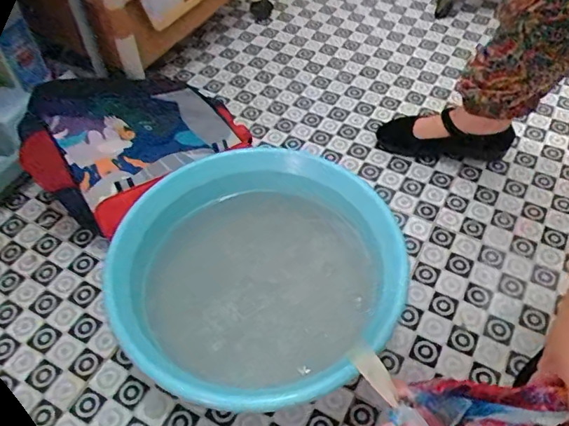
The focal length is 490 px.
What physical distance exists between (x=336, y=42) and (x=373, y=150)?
37.5 centimetres

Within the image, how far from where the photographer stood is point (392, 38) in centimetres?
111.5

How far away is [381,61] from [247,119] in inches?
13.42

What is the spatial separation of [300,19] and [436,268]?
0.734 meters

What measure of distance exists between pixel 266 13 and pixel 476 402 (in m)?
1.062

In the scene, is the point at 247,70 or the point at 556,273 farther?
the point at 247,70

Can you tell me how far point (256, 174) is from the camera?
27.21 inches

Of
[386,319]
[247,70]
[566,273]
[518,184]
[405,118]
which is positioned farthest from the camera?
[247,70]

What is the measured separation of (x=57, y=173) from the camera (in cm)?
68.3

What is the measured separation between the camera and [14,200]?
813 mm

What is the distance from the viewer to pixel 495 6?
120.0 cm

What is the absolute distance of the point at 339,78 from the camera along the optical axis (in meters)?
1.024

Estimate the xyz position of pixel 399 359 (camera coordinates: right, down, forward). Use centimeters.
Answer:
(14.8, 18.7, 62.8)

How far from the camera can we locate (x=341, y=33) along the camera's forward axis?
3.744 feet

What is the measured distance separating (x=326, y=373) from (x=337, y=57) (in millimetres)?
764

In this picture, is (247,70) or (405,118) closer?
(405,118)

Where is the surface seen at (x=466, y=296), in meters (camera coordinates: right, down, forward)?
(0.254, 0.116, 0.684)

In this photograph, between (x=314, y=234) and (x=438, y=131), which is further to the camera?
(x=438, y=131)

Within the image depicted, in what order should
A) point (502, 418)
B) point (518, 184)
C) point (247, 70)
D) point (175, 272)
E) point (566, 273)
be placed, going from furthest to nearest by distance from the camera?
point (247, 70) → point (518, 184) → point (566, 273) → point (175, 272) → point (502, 418)

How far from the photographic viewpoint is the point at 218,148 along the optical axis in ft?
2.548

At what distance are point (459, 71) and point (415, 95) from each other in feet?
0.415

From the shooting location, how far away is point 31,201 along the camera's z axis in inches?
32.11

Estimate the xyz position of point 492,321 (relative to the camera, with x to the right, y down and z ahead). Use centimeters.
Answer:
(27.8, 14.6, 65.7)
